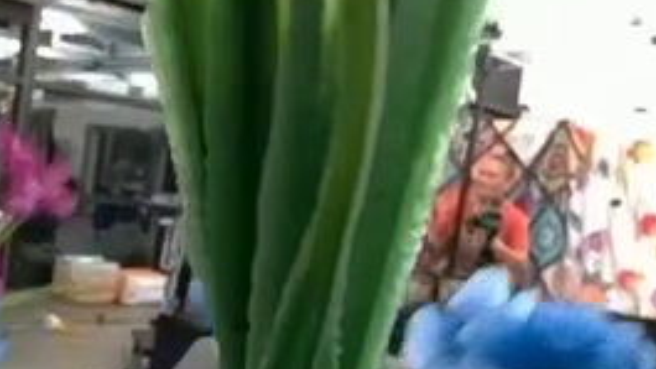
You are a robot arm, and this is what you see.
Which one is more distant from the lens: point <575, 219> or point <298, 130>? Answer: point <575, 219>
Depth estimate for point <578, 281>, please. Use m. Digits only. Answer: 5.21
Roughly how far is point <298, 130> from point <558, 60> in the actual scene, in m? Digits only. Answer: 5.65
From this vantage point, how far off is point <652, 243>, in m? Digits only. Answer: 5.00
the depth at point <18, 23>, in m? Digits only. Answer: 4.43
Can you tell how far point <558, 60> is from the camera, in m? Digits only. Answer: 5.48
